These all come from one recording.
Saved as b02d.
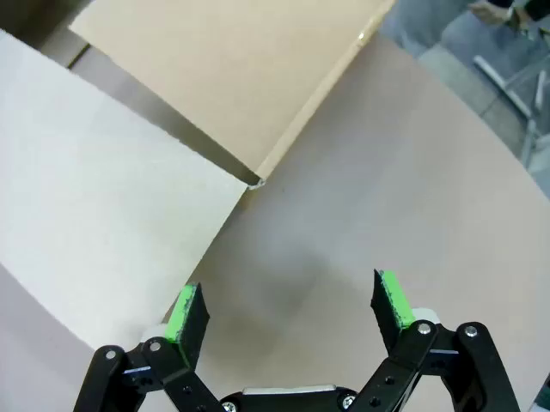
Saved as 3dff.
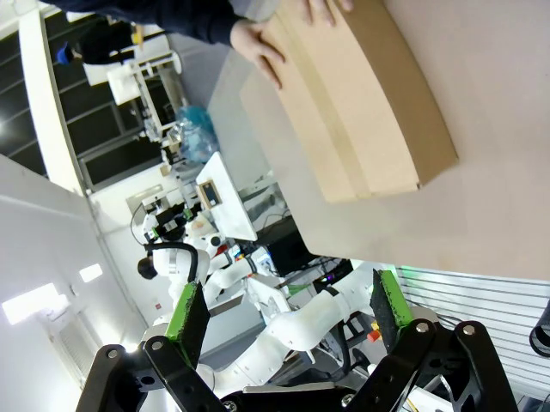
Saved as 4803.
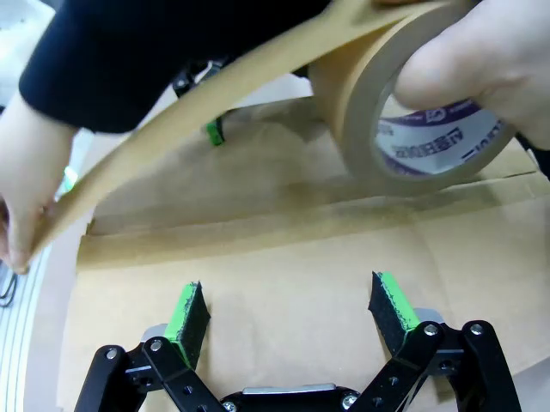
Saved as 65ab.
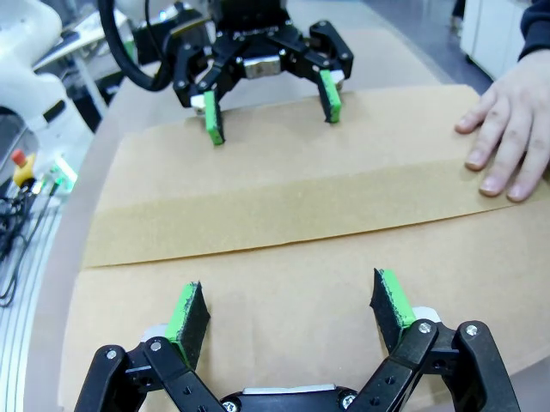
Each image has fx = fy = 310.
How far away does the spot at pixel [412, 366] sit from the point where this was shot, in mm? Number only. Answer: 79
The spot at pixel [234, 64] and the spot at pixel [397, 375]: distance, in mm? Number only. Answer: 266
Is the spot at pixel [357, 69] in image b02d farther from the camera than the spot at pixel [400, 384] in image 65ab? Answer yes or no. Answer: Yes
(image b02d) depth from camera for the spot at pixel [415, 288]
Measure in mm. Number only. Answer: 242
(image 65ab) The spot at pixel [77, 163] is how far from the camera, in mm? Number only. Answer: 584
